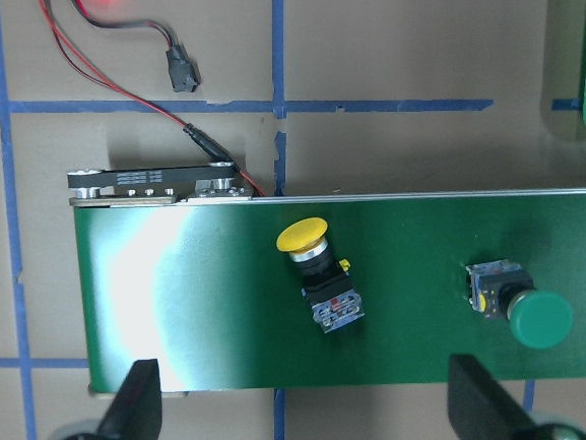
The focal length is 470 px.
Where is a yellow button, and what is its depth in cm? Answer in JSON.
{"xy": [303, 234], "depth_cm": 34.9}
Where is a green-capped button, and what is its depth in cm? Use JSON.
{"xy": [541, 317], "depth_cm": 32.4}
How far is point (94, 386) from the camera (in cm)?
37.1
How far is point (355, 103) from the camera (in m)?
0.409
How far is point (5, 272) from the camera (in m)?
0.432
